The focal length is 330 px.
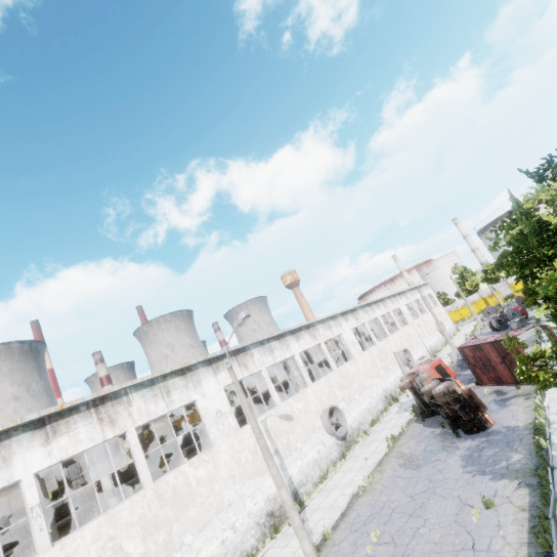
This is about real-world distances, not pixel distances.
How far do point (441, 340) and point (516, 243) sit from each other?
48123 millimetres

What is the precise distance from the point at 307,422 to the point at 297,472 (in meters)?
3.51

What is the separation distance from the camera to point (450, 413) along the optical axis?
20.0 metres

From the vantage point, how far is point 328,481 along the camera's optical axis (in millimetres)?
20429

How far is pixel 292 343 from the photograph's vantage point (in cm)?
2612

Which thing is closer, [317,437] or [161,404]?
[161,404]

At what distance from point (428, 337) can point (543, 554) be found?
4145 cm

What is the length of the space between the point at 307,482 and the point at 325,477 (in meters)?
1.38

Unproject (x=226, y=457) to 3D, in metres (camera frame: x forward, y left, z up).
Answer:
(17.30, 2.84, -9.79)

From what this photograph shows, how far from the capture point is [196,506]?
589 inches

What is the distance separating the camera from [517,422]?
1710 centimetres

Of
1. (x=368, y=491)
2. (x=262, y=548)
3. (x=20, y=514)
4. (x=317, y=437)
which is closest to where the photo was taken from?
(x=262, y=548)

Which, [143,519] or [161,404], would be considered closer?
[143,519]

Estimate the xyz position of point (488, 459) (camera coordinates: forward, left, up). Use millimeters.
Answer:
(14927, -9375, -8179)

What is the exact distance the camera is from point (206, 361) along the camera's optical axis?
19.5 m

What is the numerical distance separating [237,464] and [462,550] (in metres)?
10.9

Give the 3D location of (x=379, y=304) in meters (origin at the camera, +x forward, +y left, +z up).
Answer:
(41.95, -12.58, -3.53)

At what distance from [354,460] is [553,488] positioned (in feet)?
41.5

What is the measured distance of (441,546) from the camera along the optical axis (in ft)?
36.1

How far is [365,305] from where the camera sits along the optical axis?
38.9 metres

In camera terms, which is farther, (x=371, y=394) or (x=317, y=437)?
(x=371, y=394)

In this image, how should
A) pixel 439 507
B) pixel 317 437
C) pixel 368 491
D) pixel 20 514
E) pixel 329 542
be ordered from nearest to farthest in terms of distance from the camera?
pixel 439 507
pixel 329 542
pixel 368 491
pixel 317 437
pixel 20 514

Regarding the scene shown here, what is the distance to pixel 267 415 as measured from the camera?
67.9ft
